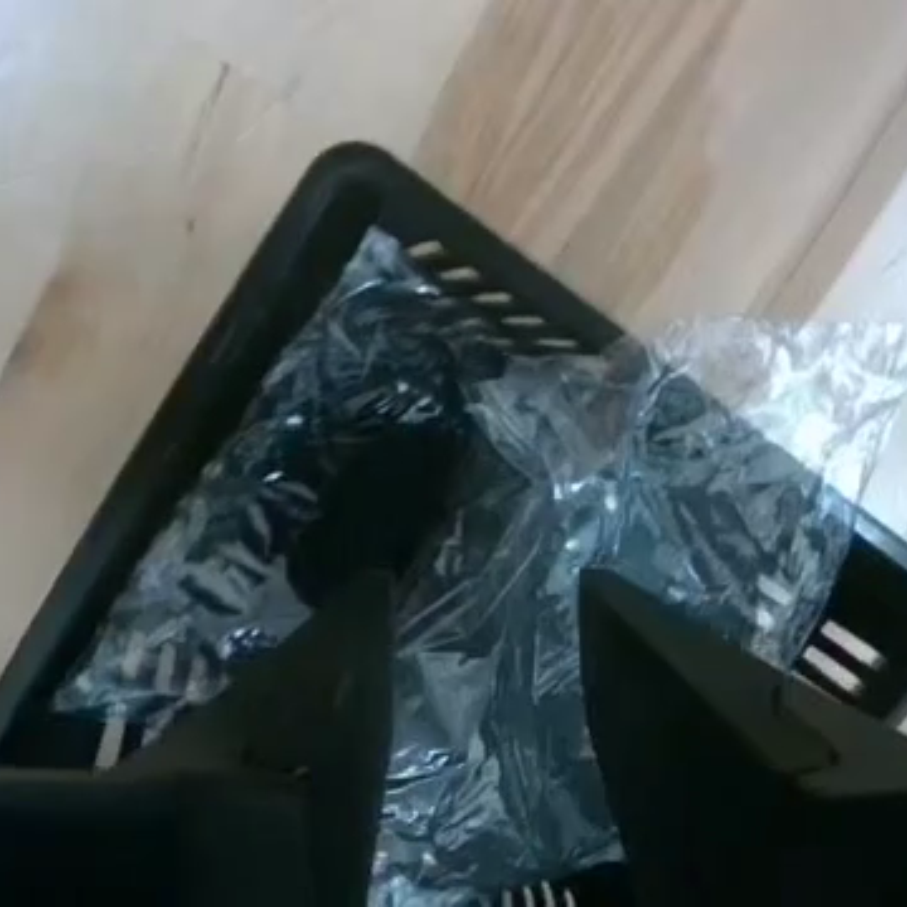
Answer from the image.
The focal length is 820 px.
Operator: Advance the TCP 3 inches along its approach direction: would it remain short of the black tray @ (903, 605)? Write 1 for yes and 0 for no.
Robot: 0
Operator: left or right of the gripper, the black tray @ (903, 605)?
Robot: Right
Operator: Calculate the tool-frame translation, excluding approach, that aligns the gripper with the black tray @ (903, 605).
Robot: Right by 3.4 inches / down by 1.1 inches
